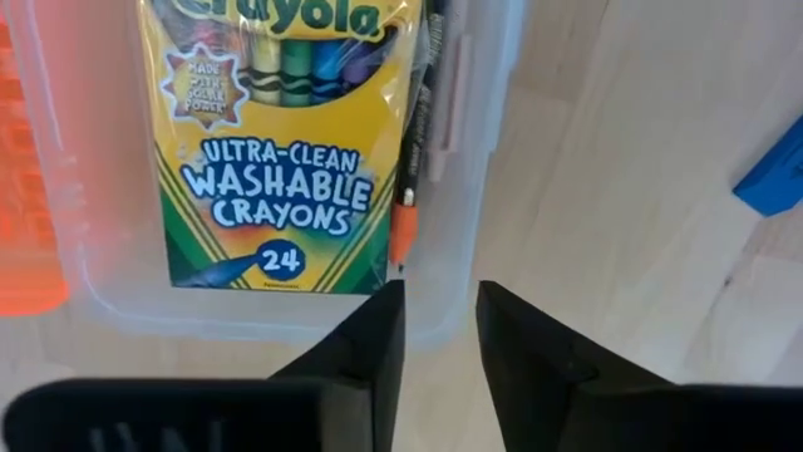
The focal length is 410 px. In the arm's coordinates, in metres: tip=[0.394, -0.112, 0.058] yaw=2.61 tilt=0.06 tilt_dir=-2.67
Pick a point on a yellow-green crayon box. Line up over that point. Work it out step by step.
Yellow-green crayon box: at (282, 150)
Going straight down, the gripper lands at: (427, 238)
Gap right in the picture ≈ -0.044 m
Gap up in the picture ≈ 0.039 m
Picture right, in the arm's axes = (cos(yaw), sin(yaw)) = (cos(2.61), sin(2.61)) = (-0.862, 0.507)
Picture up, in the arm's axes = (-sin(yaw), cos(yaw)) = (-0.507, -0.862)
Move = gap right × picture right + gap up × picture up = -0.044 × (-0.862, 0.507) + 0.039 × (-0.507, -0.862) = (0.018, -0.056) m
New position = tip + move = (0.394, -0.112) + (0.018, -0.056) = (0.412, -0.168) m
Length of the move = √(0.018² + (-0.056)²) = 0.059 m
Lined up before moving (within 0.02 m)? 0.059 ≥ 0.02, so no
